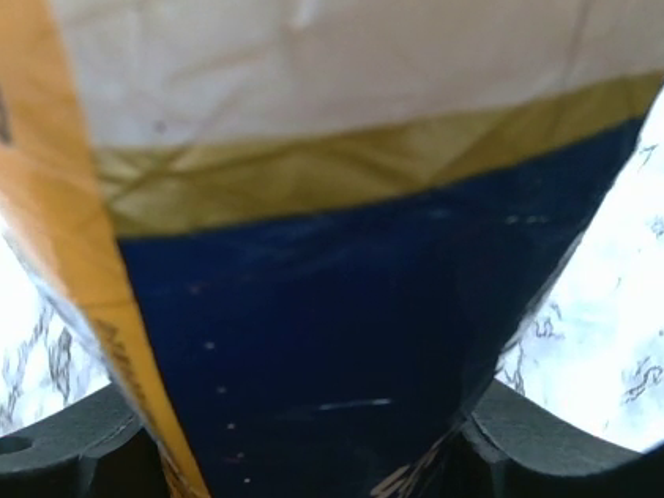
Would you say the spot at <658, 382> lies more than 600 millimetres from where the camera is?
No
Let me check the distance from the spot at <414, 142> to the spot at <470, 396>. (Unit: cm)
Going straight from the spot at <414, 142> to the spot at <470, 396> covers 3.3 centimetres.
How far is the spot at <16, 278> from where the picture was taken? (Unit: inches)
The spot at <16, 278> is at a depth of 13.1 inches.
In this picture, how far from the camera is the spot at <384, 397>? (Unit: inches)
From the lens, the spot at <384, 397> is about 2.4 inches away.
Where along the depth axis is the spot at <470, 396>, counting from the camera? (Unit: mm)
The spot at <470, 396> sits 68 millimetres from the camera.
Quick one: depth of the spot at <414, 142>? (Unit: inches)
The spot at <414, 142> has a depth from the camera of 1.8 inches.
